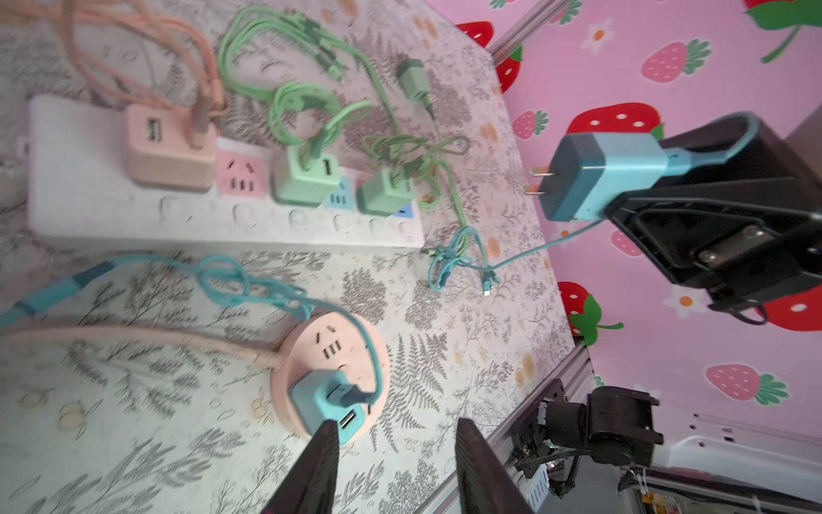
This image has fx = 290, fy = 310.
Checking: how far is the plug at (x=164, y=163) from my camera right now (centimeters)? 15.9
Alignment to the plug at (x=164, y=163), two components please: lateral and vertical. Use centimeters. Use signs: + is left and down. [12.8, -6.6]
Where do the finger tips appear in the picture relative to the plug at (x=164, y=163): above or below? below
